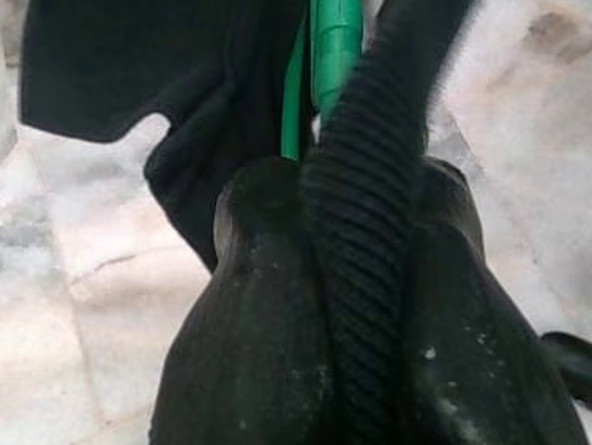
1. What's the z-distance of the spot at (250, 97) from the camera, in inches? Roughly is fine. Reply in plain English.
Measured from the camera, the spot at (250, 97) is 6 in away.
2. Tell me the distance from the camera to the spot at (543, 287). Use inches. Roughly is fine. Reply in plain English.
The depth at the spot at (543, 287) is 32 in.
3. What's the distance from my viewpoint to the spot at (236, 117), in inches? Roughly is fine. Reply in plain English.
The spot at (236, 117) sits 6 in from the camera.
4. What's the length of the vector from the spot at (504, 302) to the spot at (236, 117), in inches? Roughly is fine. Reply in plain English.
The distance of the spot at (504, 302) from the spot at (236, 117) is about 4 in.
